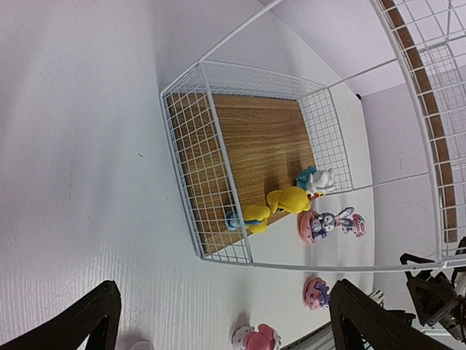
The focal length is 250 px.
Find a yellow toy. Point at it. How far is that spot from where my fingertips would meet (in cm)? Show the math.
Where the fingertips would meet: pixel (225, 299), depth ~ 9.3 cm
Yellow toy: pixel (292, 200), depth ~ 32.0 cm
Forward = object depth - fingertip depth = 32.0 - 9.3 = 22.7 cm
Right of the fingertips ~ 8.9 cm
Down from the fingertips ~ -1.4 cm
Straight-line distance = sqrt(forward**2 + right**2 + down**2) = sqrt(22.7**2 + 8.9**2 + (-1.4)**2) = 24.4 cm
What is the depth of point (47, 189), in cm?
18.3
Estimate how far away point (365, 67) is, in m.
0.70
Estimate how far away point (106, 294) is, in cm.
8.3
